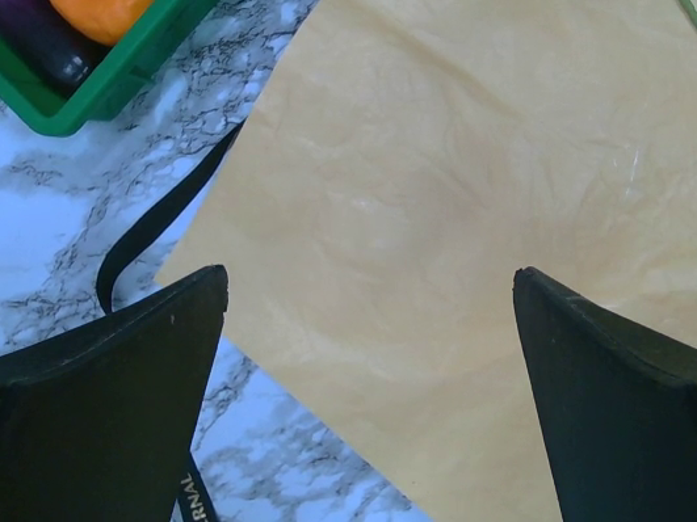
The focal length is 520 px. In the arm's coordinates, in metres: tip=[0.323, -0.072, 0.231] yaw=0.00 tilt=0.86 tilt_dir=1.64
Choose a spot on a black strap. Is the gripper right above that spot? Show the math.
Black strap: pixel (194, 501)
Where the gripper would land: (405, 235)
Error right in the picture ≈ -0.162 m
Error up in the picture ≈ -0.203 m
Picture right, in the arm's axes = (cos(yaw), sin(yaw)) = (cos(0.00), sin(0.00)) = (1.000, 0.000)
Picture up, in the arm's axes = (-sin(yaw), cos(yaw)) = (0.000, 1.000)
Move = error right · picture right + error up · picture up = -0.162 · (1.000, 0.000) + (-0.203) · (0.000, 1.000) = (-0.162, -0.203) m
Goal = tip + move = (0.323, -0.072) + (-0.162, -0.203) = (0.161, -0.275) m
Length of the move = √((-0.162)² + (-0.203)²) = 0.260 m
Lined up (within 0.02 m)? 0.260 ≥ 0.02, so no
